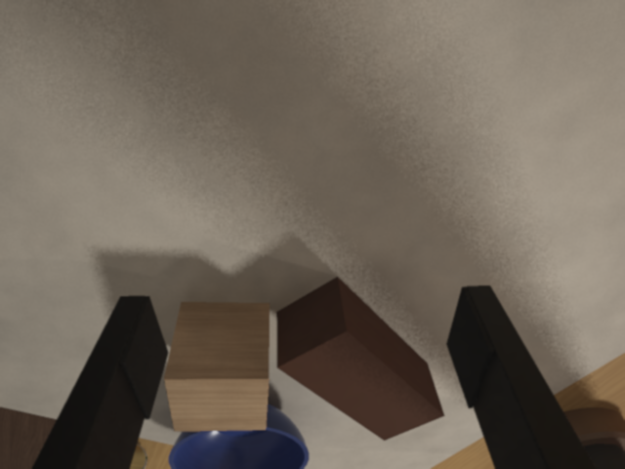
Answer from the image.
| the block at (355, 362) camera distance | 8.3 inches |
| the bowl at (243, 447) camera distance | 12.2 inches |
| point (600, 46) camera distance | 6.3 inches |
| the cube at (219, 366) camera distance | 7.8 inches |
| point (614, 21) camera distance | 6.1 inches |
| point (220, 404) camera distance | 8.1 inches |
| camera-to-point (389, 371) distance | 8.6 inches |
| range to point (24, 397) | 10.6 inches |
